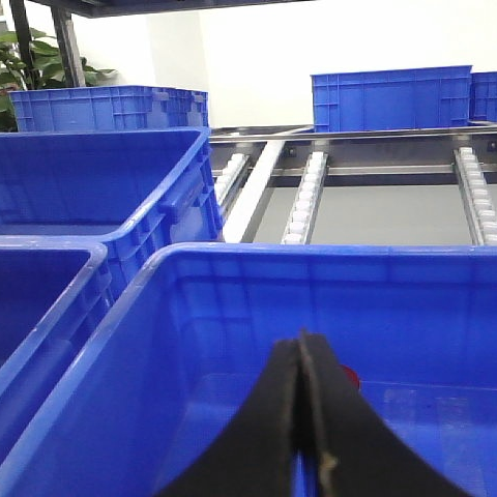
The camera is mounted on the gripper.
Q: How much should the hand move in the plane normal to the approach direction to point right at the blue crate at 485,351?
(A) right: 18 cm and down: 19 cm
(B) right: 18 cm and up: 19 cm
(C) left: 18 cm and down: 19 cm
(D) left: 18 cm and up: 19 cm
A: A
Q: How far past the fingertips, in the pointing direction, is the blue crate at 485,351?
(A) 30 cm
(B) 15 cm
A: A
